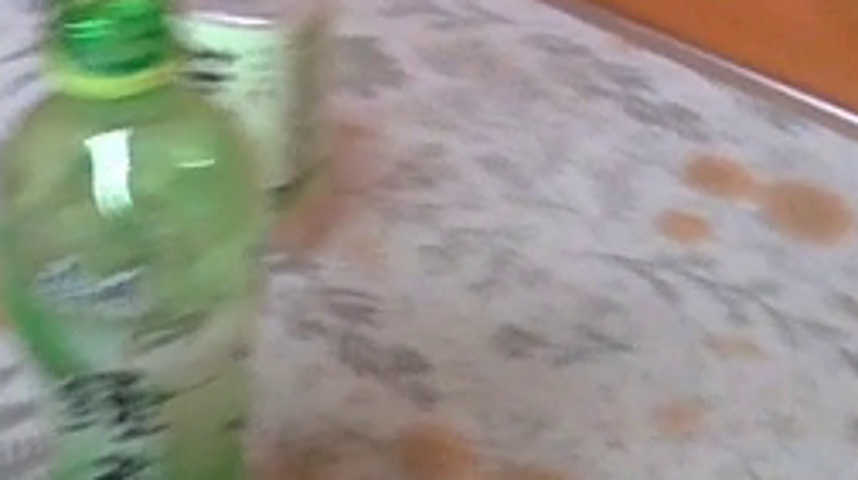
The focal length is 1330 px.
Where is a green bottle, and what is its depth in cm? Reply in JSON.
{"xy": [124, 188], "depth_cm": 28.2}
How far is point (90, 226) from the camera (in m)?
0.284
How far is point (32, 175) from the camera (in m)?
0.291
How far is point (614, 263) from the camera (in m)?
0.530
